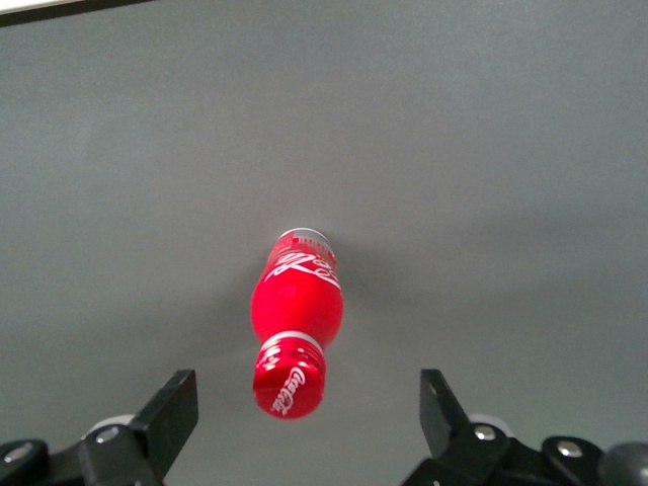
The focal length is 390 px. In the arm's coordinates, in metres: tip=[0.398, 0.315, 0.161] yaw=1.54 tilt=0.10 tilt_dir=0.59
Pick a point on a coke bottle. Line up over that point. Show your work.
Coke bottle: at (296, 324)
Going straight down, the gripper lands at: (304, 377)
Error right in the image ≈ -0.004 m
Error up in the image ≈ 0.010 m
Image right, in the arm's axes = (cos(yaw), sin(yaw)) = (cos(1.54), sin(1.54)) = (0.031, 1.000)
Image up, in the arm's axes = (-sin(yaw), cos(yaw)) = (-1.000, 0.031)
Move = error right × image right + error up × image up = -0.004 × (0.031, 1.000) + 0.010 × (-1.000, 0.031) = (-0.010, -0.004) m
New position = tip + move = (0.398, 0.315) + (-0.010, -0.004) = (0.388, 0.311) m
Distance to move = √((-0.010)² + (-0.004)²) = 0.011 m
Lined up before moving (within 0.02 m)? 0.011 < 0.02, so yes
